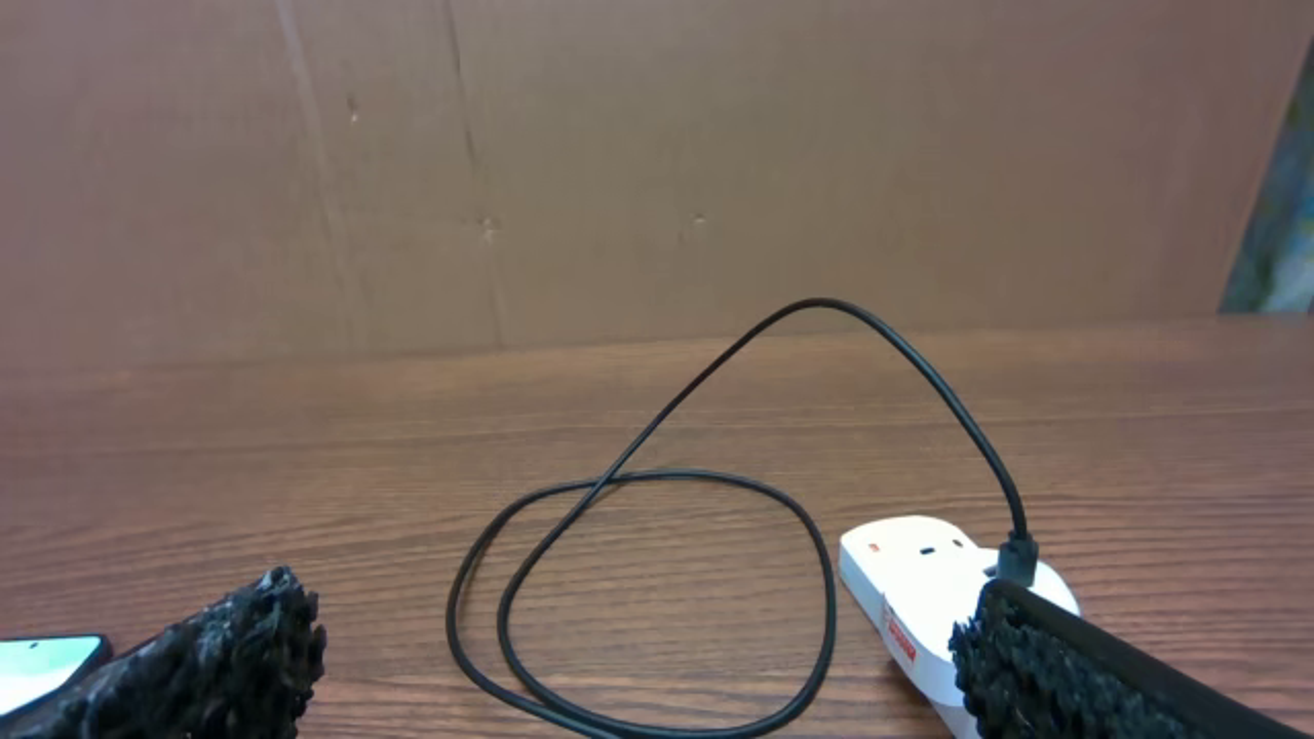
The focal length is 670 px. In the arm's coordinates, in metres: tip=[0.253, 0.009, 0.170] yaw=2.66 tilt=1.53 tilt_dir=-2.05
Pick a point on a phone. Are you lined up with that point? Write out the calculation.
Phone: pixel (48, 664)
Where the gripper would land if lowered straight down: below the picture
Gap right in the picture ≈ -0.305 m
Gap up in the picture ≈ 0.151 m
Picture right, in the arm's axes = (cos(yaw), sin(yaw)) = (cos(2.66), sin(2.66)) = (-0.886, 0.463)
Picture up, in the arm's axes = (-sin(yaw), cos(yaw)) = (-0.463, -0.886)
Move = gap right × picture right + gap up × picture up = -0.305 × (-0.886, 0.463) + 0.151 × (-0.463, -0.886) = (0.200, -0.275) m
Target = tip + move = (0.253, 0.009) + (0.200, -0.275) = (0.453, -0.266) m
Length of the move = √(0.200² + (-0.275)²) = 0.340 m
Lined up (within 0.02 m)? 0.340 ≥ 0.02, so no
